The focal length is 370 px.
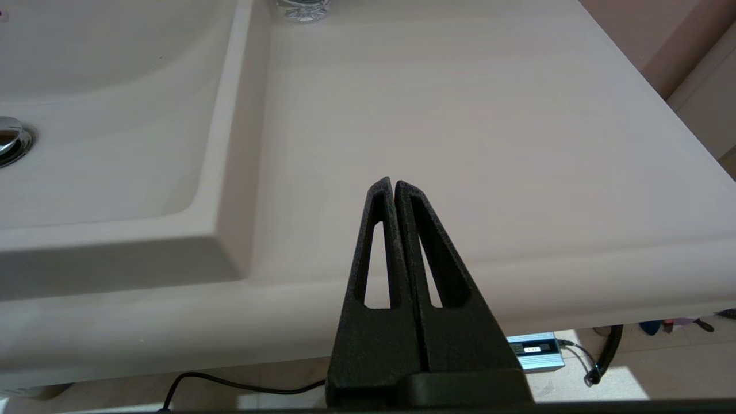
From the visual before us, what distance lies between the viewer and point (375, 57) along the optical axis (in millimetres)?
412

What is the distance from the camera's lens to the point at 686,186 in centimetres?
29.1

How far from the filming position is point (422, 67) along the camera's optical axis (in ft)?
1.312

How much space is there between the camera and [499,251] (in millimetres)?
259

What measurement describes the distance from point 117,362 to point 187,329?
0.050m

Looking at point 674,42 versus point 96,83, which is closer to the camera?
point 96,83

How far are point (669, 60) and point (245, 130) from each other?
2.479ft

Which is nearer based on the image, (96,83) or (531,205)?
(531,205)

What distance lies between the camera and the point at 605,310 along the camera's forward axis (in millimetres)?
245

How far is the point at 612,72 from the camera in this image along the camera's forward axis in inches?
15.07

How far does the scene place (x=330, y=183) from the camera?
0.300 m

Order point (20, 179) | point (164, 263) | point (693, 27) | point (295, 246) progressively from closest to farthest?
1. point (164, 263)
2. point (295, 246)
3. point (20, 179)
4. point (693, 27)

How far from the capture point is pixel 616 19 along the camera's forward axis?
597mm

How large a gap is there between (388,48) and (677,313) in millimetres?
362

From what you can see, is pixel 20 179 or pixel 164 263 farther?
pixel 20 179

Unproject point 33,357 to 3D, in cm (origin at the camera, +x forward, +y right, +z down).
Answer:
(21.1, -19.4, 8.6)

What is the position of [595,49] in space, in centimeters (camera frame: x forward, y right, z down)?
(41.1, 25.2, -17.8)

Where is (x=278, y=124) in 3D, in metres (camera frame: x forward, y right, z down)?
(0.344, -0.085, -0.078)

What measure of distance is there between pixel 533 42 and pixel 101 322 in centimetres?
48.0

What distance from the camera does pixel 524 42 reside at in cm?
42.7

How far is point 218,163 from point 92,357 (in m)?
0.136

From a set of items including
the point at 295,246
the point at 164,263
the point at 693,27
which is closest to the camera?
the point at 164,263

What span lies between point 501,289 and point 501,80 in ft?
0.802
